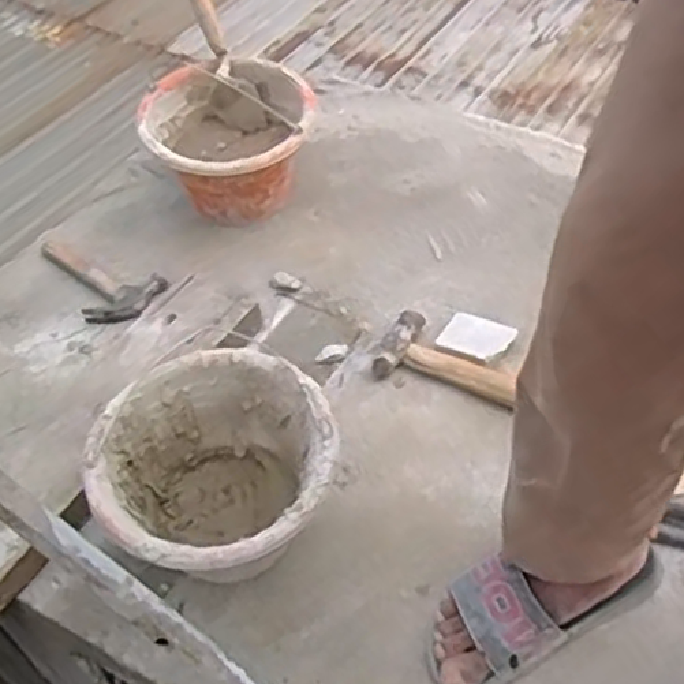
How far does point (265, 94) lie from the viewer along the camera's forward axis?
4.412 feet

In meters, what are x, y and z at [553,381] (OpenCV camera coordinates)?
(0.156, 0.029, 0.642)

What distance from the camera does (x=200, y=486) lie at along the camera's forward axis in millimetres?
1020

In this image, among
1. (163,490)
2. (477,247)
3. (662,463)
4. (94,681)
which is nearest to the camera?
(662,463)

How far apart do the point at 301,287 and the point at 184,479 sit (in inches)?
13.84

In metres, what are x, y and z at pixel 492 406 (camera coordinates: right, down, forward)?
(0.189, 0.081, 1.091)

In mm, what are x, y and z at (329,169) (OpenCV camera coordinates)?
(-20, -283, 1430)

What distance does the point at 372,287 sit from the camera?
1.239 m

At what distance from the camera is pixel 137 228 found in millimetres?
1357

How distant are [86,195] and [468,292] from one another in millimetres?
626

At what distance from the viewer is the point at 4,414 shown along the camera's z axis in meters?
1.135

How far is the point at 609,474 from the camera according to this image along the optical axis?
71.0 centimetres

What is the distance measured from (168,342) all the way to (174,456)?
0.187 metres

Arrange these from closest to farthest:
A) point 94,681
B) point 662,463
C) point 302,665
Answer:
point 662,463, point 302,665, point 94,681

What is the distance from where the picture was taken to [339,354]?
3.866 feet

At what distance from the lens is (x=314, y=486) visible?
2.801 ft

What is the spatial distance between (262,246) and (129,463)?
1.584 feet

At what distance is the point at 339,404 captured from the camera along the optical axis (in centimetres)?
112.5

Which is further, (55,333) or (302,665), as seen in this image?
(55,333)

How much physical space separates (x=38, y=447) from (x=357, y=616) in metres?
0.412

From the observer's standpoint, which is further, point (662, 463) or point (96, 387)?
point (96, 387)

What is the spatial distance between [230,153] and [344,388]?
16.59 inches

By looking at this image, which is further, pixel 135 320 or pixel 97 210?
pixel 97 210
